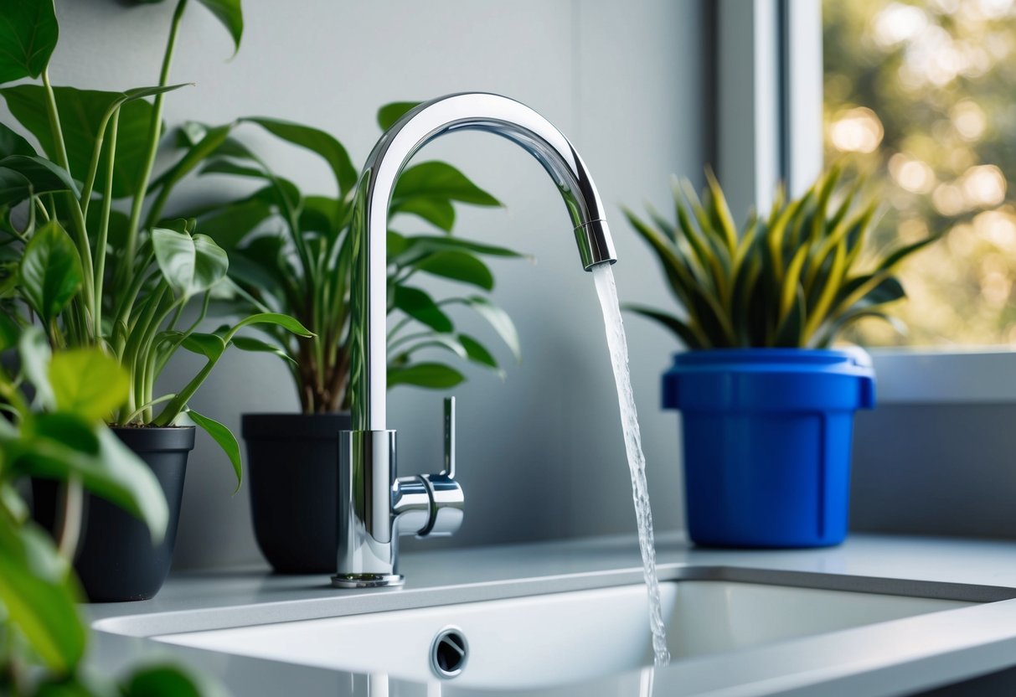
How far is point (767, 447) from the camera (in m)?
1.090
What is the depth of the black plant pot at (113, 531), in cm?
71.1
